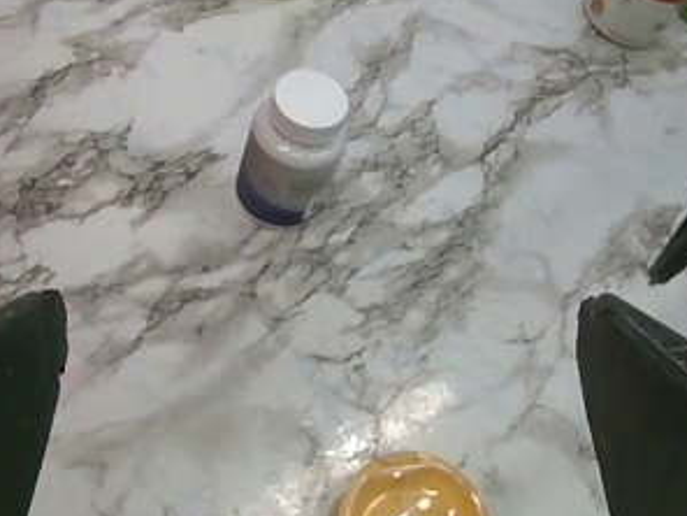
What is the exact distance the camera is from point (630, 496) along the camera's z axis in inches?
4.83

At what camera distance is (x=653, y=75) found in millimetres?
672

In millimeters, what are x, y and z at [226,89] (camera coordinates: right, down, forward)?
(-72, -105, 559)

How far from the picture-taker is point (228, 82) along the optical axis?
0.562m

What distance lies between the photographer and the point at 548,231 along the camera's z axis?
22.35 inches

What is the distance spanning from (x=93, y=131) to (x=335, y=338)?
182mm

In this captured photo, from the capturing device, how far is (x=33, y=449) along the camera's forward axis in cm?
13.9

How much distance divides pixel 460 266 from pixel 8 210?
0.832ft

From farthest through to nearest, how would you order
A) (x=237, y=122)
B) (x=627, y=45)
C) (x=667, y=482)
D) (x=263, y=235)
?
(x=627, y=45), (x=237, y=122), (x=263, y=235), (x=667, y=482)

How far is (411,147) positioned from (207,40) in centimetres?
14.7

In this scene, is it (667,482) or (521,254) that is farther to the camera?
(521,254)

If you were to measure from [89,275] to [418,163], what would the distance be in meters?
0.213

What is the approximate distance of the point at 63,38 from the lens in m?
0.547

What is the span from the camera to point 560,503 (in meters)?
0.475

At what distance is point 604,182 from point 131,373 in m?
0.334

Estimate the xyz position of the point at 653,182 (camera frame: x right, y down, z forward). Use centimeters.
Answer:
(21.1, -5.2, 61.4)

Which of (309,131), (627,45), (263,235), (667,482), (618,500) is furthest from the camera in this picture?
(627,45)

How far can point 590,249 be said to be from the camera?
56.8cm

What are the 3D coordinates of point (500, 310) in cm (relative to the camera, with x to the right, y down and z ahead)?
(9.0, 2.9, 52.6)

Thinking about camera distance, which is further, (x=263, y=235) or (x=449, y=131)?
(x=449, y=131)

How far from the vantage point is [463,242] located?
1.787 feet

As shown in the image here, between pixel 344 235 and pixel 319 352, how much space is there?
0.076 m

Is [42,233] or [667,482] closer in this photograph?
[667,482]
